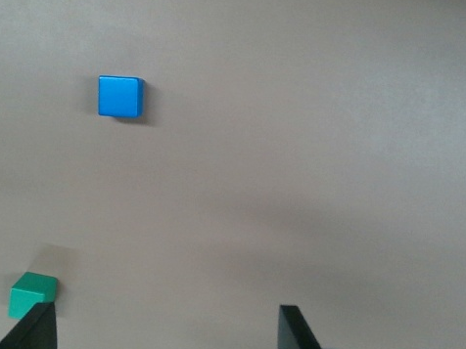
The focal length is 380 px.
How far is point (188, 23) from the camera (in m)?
0.504
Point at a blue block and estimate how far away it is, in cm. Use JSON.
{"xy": [120, 94], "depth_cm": 48.0}
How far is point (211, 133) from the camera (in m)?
0.535
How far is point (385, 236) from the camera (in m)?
0.568
